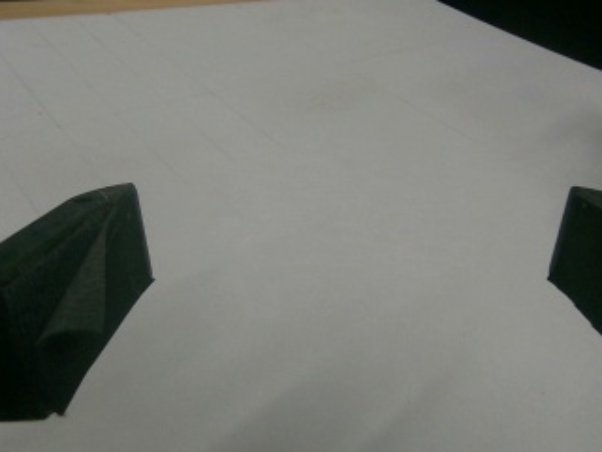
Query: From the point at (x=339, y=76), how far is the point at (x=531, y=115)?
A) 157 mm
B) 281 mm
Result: A)
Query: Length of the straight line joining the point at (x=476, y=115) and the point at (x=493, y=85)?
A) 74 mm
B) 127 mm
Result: A)
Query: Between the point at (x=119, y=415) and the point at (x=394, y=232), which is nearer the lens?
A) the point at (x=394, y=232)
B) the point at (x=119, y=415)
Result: B)
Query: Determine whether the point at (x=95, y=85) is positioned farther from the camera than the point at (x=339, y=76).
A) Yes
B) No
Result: B)
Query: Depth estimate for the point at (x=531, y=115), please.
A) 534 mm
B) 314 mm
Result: B)
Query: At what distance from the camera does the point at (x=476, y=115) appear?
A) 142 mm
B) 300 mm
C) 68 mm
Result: B)
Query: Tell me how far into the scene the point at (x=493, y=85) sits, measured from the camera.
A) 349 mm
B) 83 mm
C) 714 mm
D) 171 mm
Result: A)
